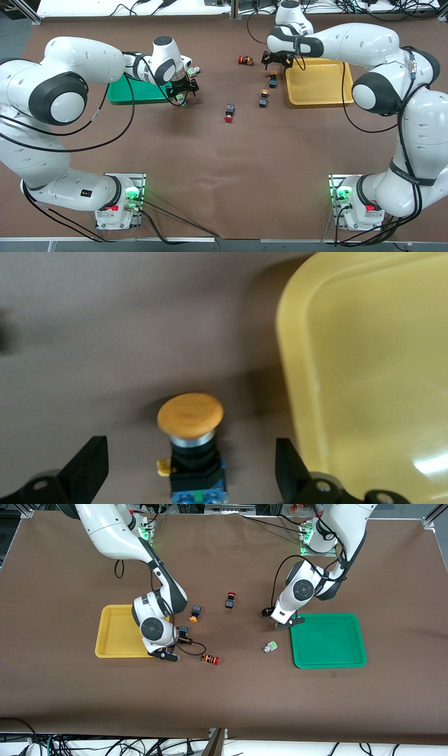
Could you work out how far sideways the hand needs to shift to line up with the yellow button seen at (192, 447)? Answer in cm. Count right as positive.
-0.2

